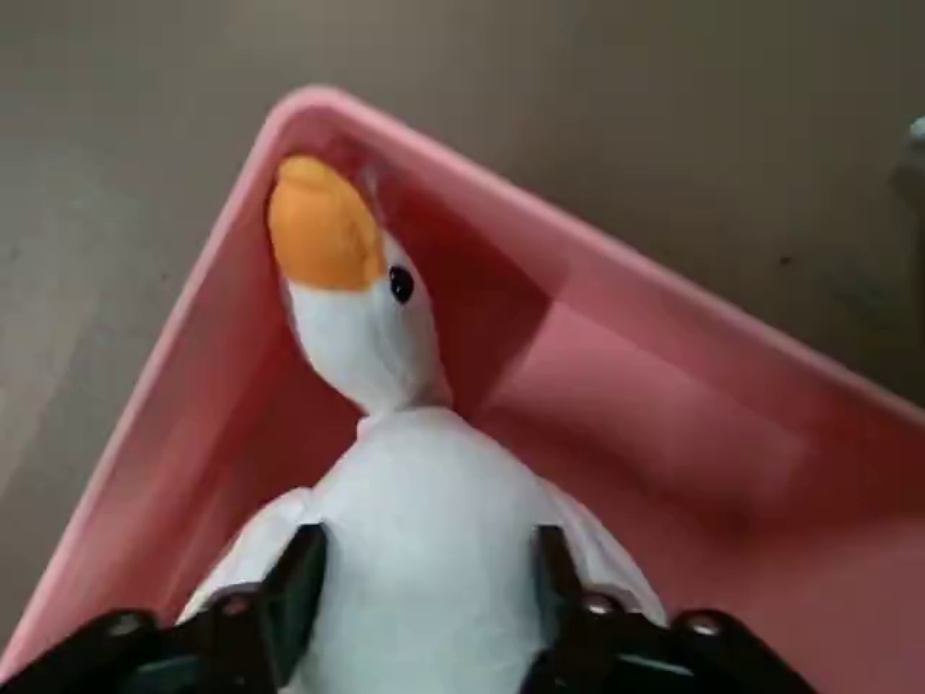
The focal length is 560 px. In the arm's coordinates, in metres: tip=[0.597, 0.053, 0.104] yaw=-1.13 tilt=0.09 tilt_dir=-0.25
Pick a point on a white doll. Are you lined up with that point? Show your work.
White doll: at (419, 579)
Going straight down, the gripper lands at: (433, 545)
Error right in the image: about -0.003 m
Error up in the image: about 0.003 m
Image right, in the arm's axes = (cos(yaw), sin(yaw)) = (cos(-1.13), sin(-1.13)) = (0.427, -0.904)
Image up, in the arm's axes = (-sin(yaw), cos(yaw)) = (0.904, 0.427)
Move = error right * image right + error up * image up = -0.003 * (0.427, -0.904) + 0.003 * (0.904, 0.427) = (0.001, 0.004) m
Goal = tip + move = (0.597, 0.053) + (0.001, 0.004) = (0.598, 0.057) m
Distance to move = sqrt(0.001^2 + 0.004^2) = 0.004 m
Lined up (within 0.02 m)? 0.004 < 0.02, so yes
